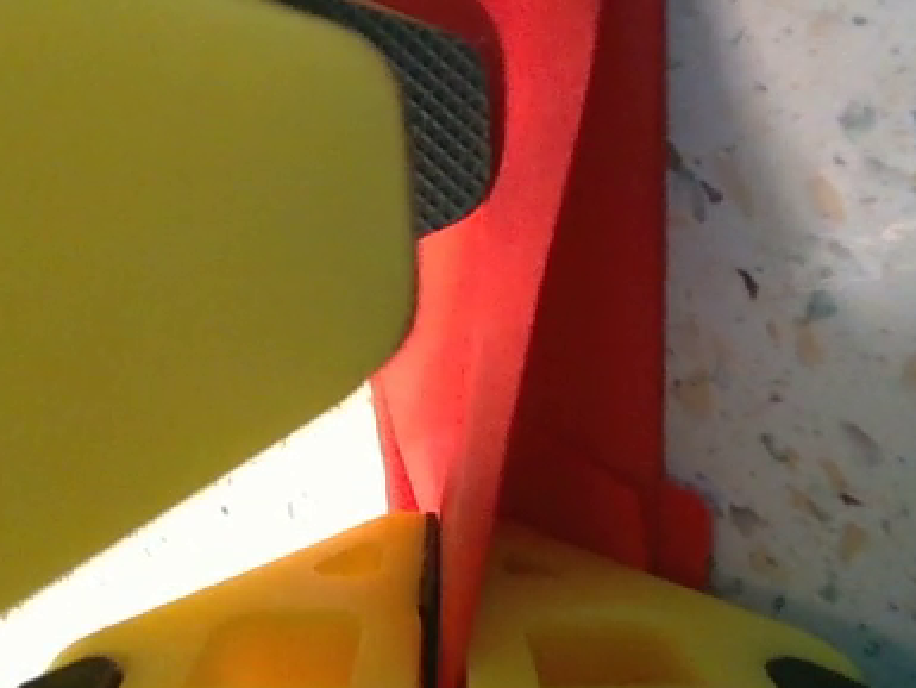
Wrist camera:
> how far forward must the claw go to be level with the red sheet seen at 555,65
0.5 cm
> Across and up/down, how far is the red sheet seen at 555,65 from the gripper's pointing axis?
right by 0.9 cm, then up by 4.9 cm
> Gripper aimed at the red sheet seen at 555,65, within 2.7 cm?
no
